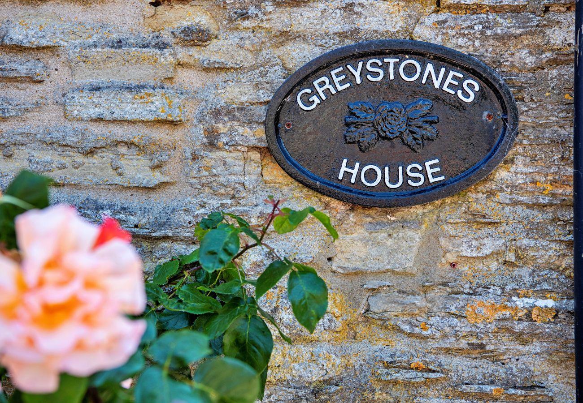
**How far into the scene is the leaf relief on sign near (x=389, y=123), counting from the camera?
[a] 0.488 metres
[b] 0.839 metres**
[b]

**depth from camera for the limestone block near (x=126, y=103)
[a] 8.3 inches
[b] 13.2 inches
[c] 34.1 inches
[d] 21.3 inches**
[c]

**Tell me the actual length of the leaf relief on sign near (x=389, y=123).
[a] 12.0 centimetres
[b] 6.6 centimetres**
[a]

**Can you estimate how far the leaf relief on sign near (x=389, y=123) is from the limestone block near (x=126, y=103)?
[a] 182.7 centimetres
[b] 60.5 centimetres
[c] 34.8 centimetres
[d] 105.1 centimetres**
[c]

